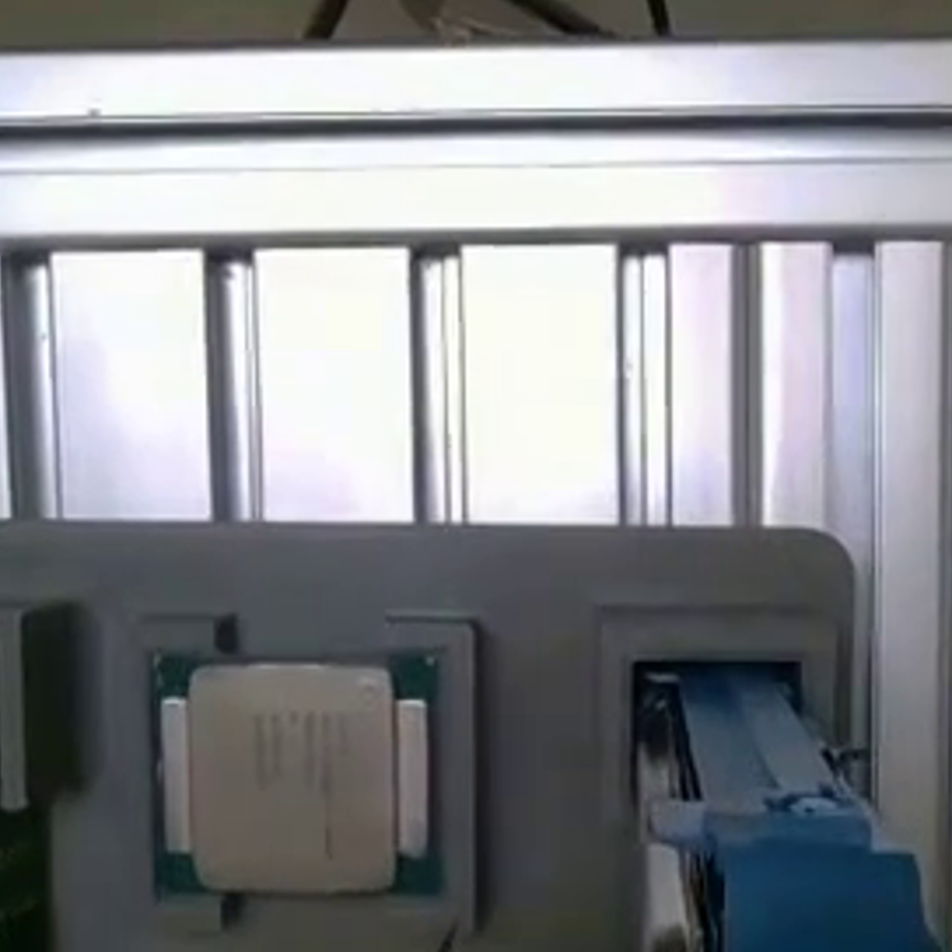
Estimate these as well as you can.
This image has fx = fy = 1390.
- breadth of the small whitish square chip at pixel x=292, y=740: 37 millimeters
